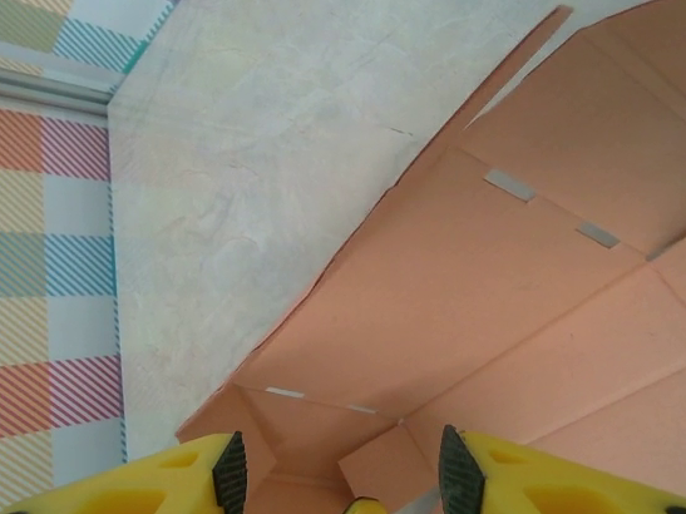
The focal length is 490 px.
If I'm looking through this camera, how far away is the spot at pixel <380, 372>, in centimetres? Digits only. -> 22.1
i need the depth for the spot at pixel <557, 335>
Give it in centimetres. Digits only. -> 21.3
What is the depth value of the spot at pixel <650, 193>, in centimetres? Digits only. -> 15.6
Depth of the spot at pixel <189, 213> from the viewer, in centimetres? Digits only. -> 49.2
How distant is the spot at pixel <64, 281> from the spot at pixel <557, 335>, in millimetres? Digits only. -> 667
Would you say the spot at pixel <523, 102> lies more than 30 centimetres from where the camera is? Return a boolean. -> false
